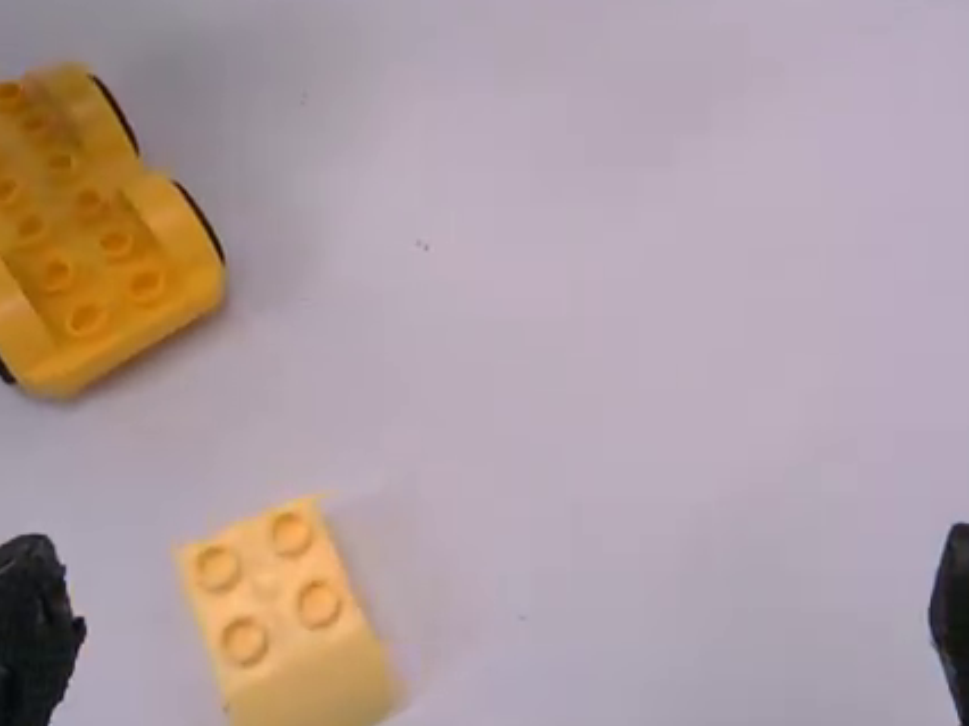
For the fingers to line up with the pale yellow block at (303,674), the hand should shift 39 mm left.
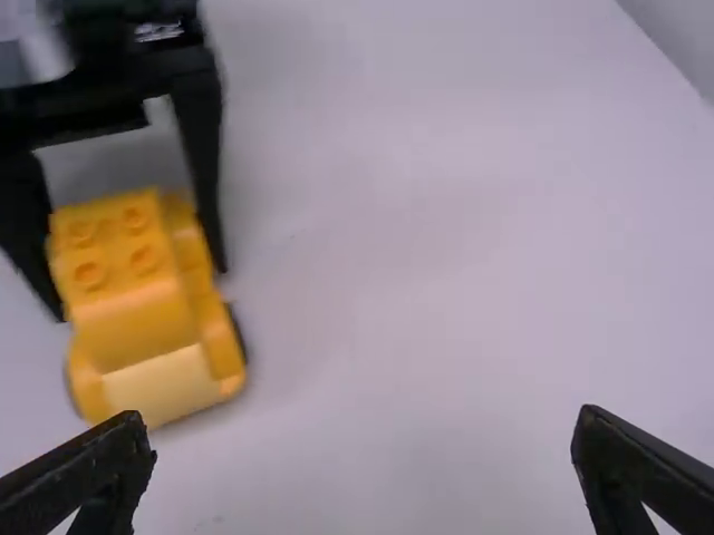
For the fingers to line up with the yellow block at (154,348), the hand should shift 69 mm left.
